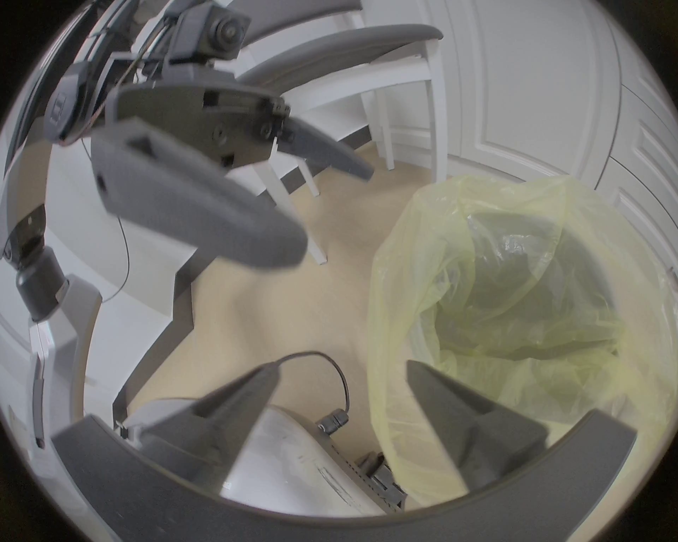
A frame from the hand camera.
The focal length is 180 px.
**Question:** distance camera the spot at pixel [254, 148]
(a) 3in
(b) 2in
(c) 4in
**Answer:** (c) 4in

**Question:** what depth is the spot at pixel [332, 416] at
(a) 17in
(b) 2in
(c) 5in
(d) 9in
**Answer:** (d) 9in

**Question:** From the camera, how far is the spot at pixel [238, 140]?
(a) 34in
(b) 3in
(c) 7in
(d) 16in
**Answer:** (b) 3in

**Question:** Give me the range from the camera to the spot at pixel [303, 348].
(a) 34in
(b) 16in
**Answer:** (b) 16in

